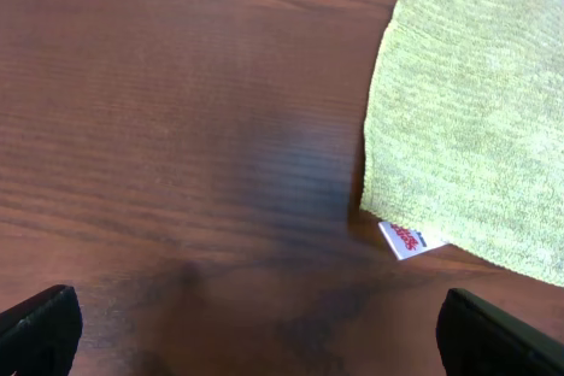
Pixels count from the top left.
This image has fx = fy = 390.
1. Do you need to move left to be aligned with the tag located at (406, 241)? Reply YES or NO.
NO
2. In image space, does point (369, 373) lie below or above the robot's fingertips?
In the image, point (369, 373) is below the robot's fingertips.
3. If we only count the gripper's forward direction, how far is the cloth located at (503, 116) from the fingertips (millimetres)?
164 mm.
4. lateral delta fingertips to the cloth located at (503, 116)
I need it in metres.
Looks like 0.156 m right.
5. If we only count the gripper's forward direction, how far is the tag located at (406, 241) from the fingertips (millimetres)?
About 92 mm along the axis.
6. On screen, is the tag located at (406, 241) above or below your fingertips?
The tag located at (406, 241) appears above the fingertips in the photo.
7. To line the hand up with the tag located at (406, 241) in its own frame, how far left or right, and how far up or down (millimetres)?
You'd move 77 mm right and 48 mm down.
